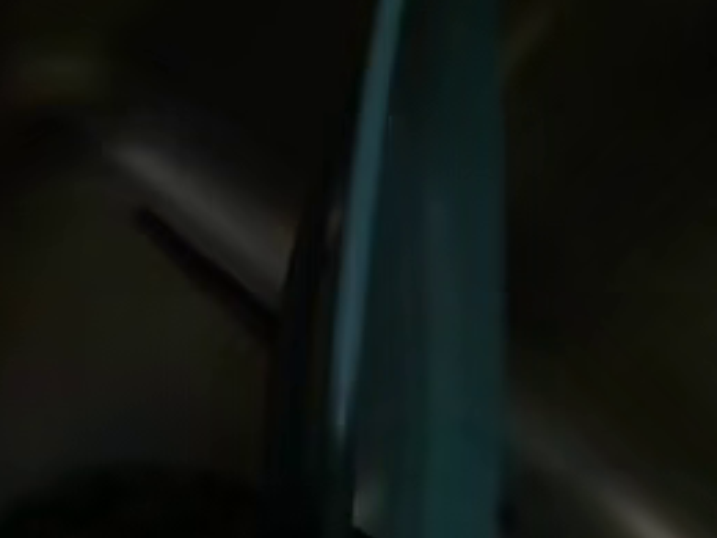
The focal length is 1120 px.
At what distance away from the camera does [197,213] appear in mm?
333

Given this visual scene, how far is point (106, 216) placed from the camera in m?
0.317

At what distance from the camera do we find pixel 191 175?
0.332m

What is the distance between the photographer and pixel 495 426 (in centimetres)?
24.5

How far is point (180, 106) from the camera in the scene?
0.325 m

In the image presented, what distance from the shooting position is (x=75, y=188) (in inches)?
12.29

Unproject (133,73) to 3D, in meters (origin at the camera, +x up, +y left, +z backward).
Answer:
(0.055, 0.063, -0.315)

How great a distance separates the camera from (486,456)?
0.789ft

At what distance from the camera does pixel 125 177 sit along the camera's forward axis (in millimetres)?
323

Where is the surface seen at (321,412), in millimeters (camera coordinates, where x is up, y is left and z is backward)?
(-13, 4, -103)

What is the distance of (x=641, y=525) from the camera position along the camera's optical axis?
1.395ft

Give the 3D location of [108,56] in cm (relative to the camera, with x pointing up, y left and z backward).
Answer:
(5.8, 6.9, -30.9)
